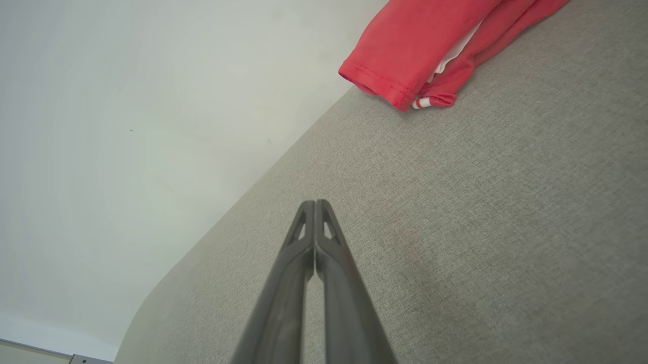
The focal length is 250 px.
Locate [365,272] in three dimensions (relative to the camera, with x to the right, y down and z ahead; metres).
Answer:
(0.030, 0.052, 0.182)

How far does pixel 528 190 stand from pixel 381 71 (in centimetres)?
18.5

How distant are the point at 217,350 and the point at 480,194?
0.27m

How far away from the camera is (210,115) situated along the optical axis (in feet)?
1.89

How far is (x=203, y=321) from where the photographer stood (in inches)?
11.39

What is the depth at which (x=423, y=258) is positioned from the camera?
16.0 centimetres

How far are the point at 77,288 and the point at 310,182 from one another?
3.179 feet

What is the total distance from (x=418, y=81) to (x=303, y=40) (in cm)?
41.1

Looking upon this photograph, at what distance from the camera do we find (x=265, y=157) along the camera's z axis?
2.132 ft

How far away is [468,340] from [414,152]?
0.14m

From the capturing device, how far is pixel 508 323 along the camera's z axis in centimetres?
11.7

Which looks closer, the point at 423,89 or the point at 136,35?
the point at 423,89

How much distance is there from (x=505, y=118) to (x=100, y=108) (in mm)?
730

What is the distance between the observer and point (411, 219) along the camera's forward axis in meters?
0.18

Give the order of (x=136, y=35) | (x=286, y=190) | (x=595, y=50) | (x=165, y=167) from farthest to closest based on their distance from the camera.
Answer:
(x=165, y=167) > (x=136, y=35) > (x=286, y=190) > (x=595, y=50)

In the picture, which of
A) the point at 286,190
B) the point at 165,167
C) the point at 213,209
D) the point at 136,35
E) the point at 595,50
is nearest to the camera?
the point at 595,50

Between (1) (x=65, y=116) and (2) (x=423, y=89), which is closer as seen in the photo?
(2) (x=423, y=89)

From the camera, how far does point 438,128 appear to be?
0.21 metres

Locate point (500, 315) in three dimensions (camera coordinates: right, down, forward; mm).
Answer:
(87, 57, 120)

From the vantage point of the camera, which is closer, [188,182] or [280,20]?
[280,20]

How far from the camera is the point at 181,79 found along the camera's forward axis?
526mm

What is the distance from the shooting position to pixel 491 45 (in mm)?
208

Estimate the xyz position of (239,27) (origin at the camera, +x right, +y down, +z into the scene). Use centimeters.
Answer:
(-17.1, -34.8, 49.3)
